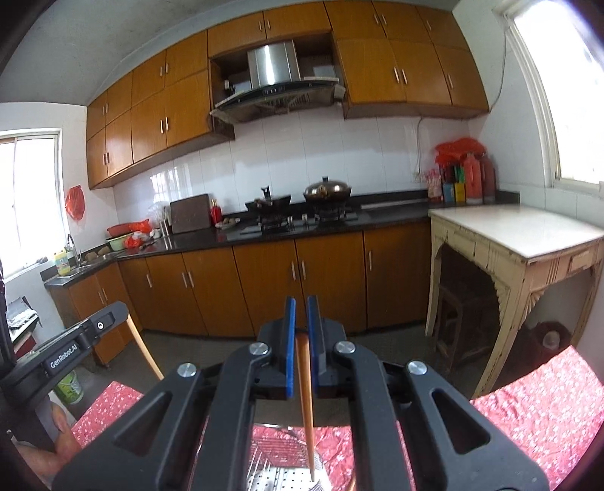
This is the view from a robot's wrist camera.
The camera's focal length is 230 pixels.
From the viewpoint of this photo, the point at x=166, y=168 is 1.81 metres away.
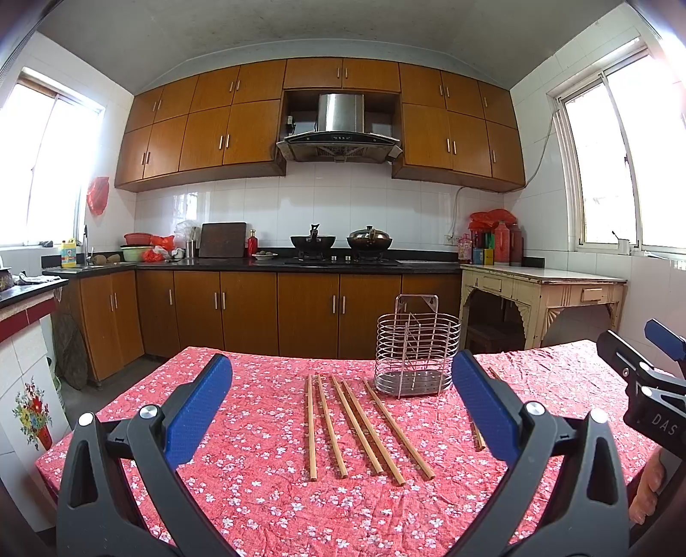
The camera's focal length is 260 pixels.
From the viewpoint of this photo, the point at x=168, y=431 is 0.06 metres away.
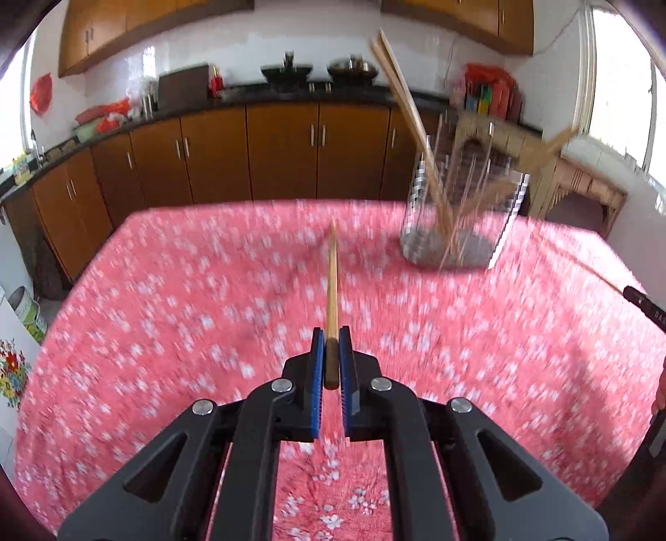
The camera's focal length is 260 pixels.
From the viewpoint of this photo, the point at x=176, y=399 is 0.15 metres away.
